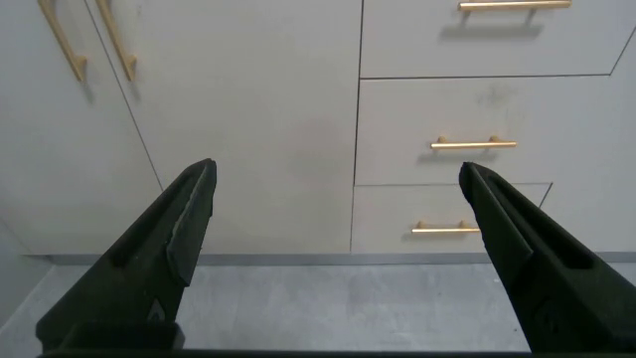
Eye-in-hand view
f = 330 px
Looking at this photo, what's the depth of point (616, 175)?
around 24.6in

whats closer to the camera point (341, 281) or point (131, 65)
point (131, 65)

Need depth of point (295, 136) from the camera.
around 22.2in

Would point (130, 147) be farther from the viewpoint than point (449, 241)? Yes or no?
no

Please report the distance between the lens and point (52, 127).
around 22.6in

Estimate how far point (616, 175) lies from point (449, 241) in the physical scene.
around 13.1in

